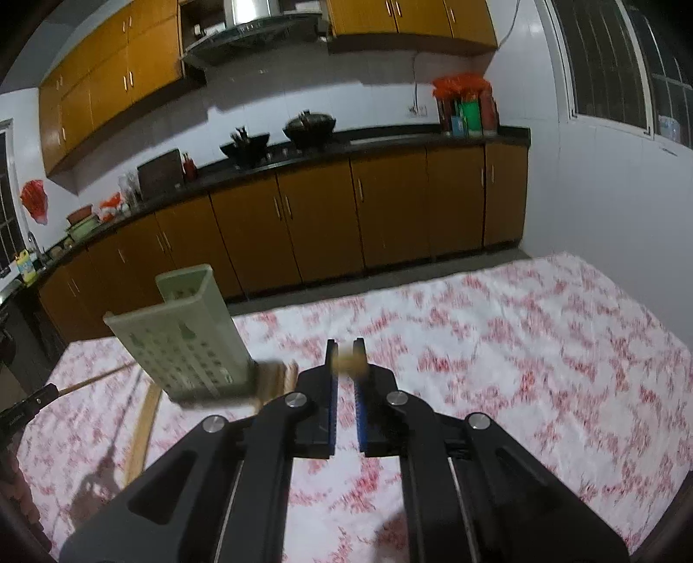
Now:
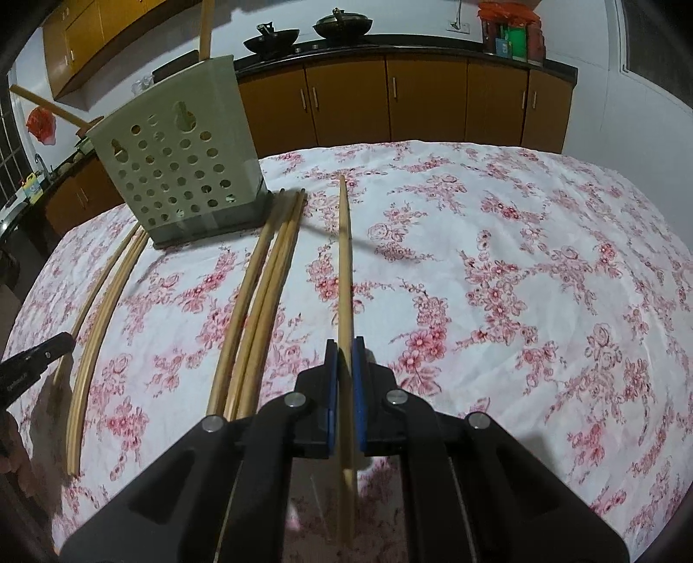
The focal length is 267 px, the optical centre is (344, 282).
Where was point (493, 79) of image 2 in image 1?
[451, 163]
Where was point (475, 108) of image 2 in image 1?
[437, 196]
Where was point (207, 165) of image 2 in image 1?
[208, 361]
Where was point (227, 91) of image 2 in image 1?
[214, 310]
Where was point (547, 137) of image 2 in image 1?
[509, 209]
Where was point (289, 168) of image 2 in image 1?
[268, 334]
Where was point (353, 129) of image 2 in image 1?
[325, 234]
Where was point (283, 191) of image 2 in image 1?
[266, 363]
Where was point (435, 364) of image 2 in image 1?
[371, 495]
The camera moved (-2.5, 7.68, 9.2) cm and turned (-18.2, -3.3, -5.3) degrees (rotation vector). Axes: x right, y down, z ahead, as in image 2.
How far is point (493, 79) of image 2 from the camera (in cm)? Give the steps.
Match in image 1: (451, 163)
Lens distortion: too large to triangulate
Depth ≈ 90.1 cm
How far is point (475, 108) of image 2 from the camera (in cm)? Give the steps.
Match in image 1: (437, 196)
Lens distortion: too large to triangulate
Depth ≈ 105.1 cm
